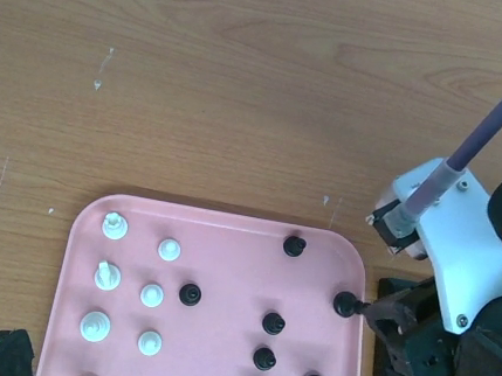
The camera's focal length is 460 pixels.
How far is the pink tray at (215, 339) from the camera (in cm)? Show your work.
Actual size ≈ 22.2 cm
Endpoints: (46, 331), (361, 346)
Size in pixels = √((361 − 46)² + (346 − 331)²) = 315 px
Depth = focal length × actual size ÷ size in pixels = 460 × 22.2 ÷ 315 = 32.4 cm
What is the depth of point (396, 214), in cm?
21.8
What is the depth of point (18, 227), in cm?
32.2
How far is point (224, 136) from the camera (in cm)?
37.3
